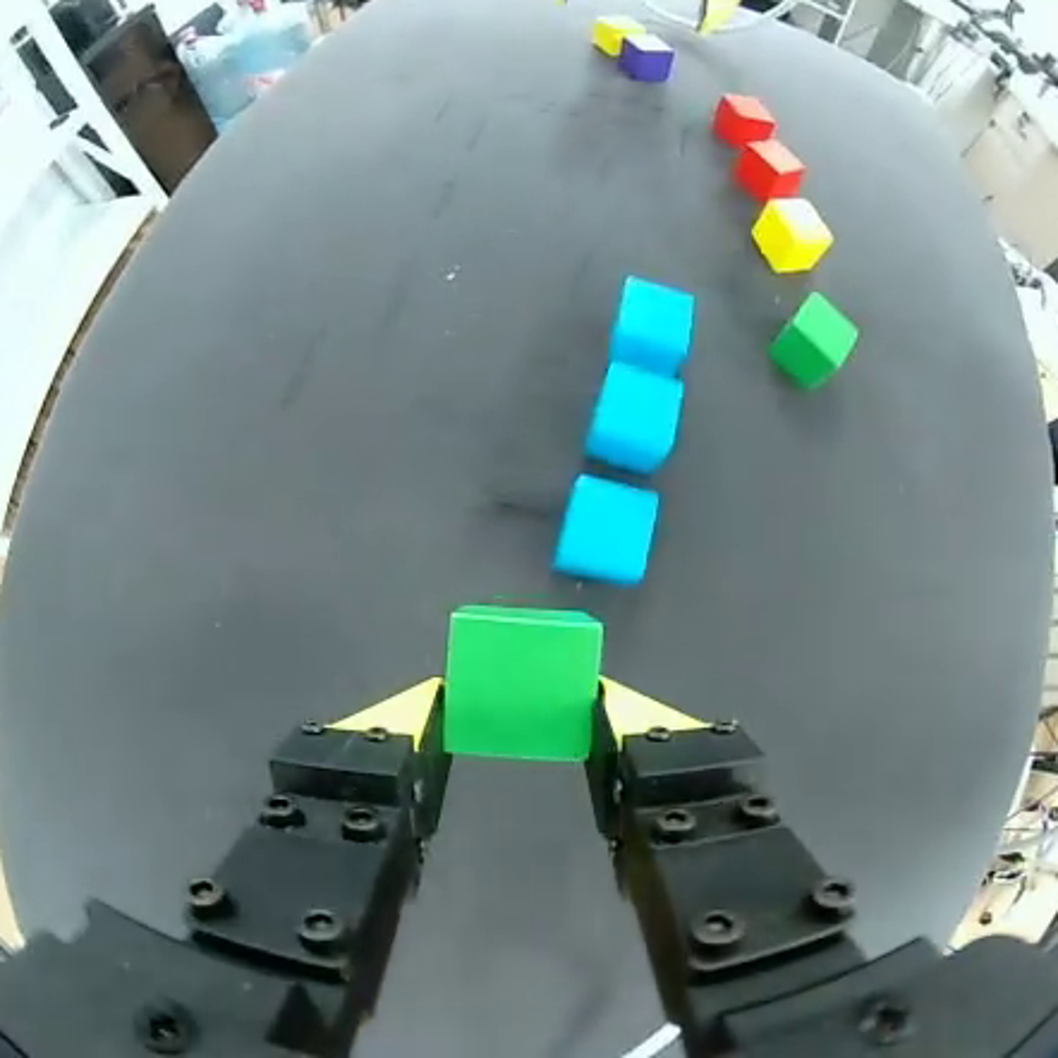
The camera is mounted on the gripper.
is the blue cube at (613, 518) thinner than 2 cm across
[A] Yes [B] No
[B]
